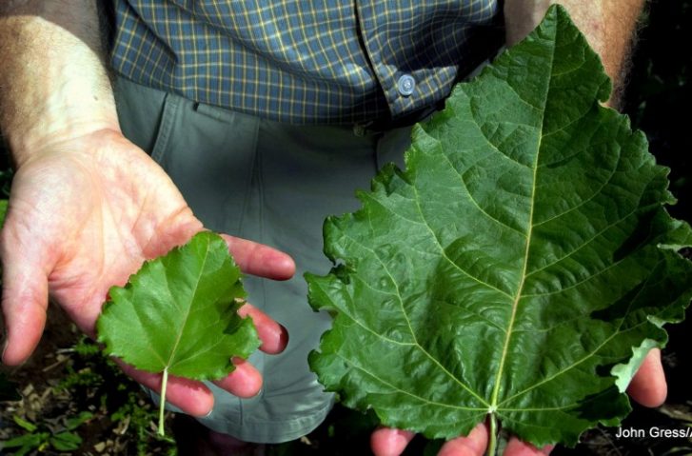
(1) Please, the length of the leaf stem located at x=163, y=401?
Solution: Approx. 1.5 inches
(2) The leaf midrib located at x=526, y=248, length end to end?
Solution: Approx. 7.9 inches
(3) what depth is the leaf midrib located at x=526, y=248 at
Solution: Approx. 26.4 inches
